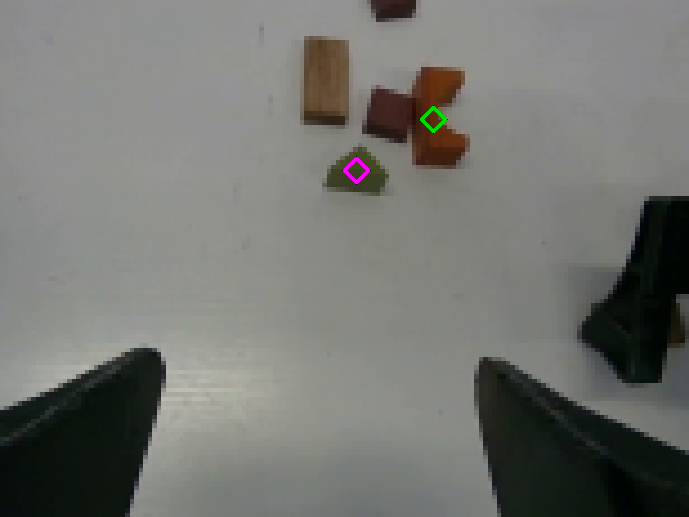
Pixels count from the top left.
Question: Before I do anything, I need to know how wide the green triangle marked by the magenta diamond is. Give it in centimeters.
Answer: Approximately 3.5 cm.

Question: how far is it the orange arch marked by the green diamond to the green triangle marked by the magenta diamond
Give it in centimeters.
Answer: 6.6 cm

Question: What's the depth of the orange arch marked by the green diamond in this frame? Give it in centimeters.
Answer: Its depth is about 38.1 cm.

